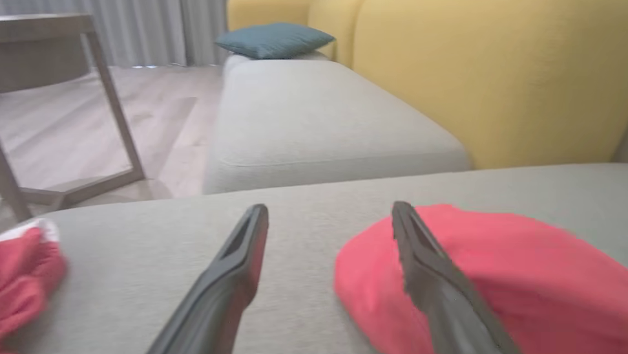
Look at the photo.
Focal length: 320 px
Question: Camera distance of the yellow backrest at (497, 68)? Give it in centimetres.
Answer: ~64.0 cm

Question: How much distance separates the camera from the teal pillow at (272, 39)? Give it in centimetres.
Answer: ~161.1 cm

Question: Which has the larger depth value, point (259, 77) or point (277, 15)?
Answer: point (277, 15)

Question: I'd like the distance from the camera to point (147, 147). Give it in centimetres.
Answer: ~150.6 cm

Question: What is the depth value of point (504, 171)? Give it in centimetres.
Answer: ~48.7 cm

Question: Point (345, 292) is how far from the camera? Give it in centimetres.
Answer: ~23.5 cm

Question: Depth comparison between point (181, 123) and point (384, 185): which is farther?
Answer: point (181, 123)

Question: distance from point (384, 185) to the teal pillow at (272, 39)? Give it in centimetres.
Answer: ~140.4 cm

